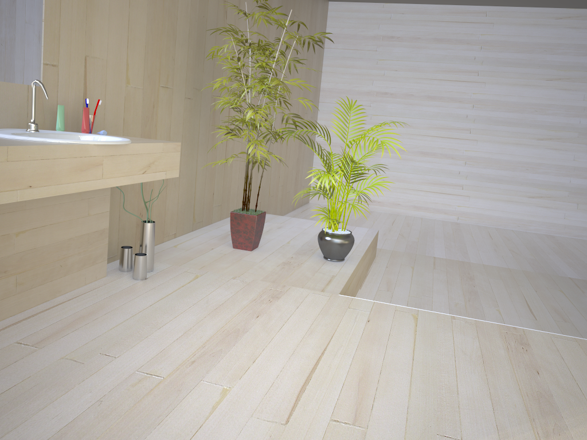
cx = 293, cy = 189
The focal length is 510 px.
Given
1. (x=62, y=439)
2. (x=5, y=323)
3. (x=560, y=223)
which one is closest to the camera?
(x=62, y=439)

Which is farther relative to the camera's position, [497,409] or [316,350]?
[316,350]

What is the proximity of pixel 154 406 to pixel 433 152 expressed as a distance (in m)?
6.33

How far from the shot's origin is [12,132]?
6.55ft

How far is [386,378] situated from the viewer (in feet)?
6.29

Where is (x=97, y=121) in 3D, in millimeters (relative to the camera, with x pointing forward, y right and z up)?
(2751, -1061, 368)

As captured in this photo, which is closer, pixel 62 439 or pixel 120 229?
pixel 62 439

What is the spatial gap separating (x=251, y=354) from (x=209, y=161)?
7.89 ft

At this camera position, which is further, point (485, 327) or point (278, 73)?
point (278, 73)

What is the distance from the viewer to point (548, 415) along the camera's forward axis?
1.77 metres

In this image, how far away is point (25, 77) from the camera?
88.3 inches

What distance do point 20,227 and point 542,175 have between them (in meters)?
6.64

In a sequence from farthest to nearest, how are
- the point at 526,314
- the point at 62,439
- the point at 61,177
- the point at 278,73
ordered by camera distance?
the point at 278,73 > the point at 526,314 > the point at 61,177 > the point at 62,439

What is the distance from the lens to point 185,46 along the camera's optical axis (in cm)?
357

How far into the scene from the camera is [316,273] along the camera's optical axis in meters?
3.20

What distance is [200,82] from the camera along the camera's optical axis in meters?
3.86

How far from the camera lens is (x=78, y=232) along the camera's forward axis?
8.22ft

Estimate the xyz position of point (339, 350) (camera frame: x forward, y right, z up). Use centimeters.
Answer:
(212, 19, -68)

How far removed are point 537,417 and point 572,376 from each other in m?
0.45

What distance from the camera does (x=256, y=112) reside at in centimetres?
335

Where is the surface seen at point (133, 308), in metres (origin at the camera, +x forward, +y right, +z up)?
(2.37, -0.75, -0.56)

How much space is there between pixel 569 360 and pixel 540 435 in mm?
745

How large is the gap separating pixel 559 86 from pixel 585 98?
36 centimetres
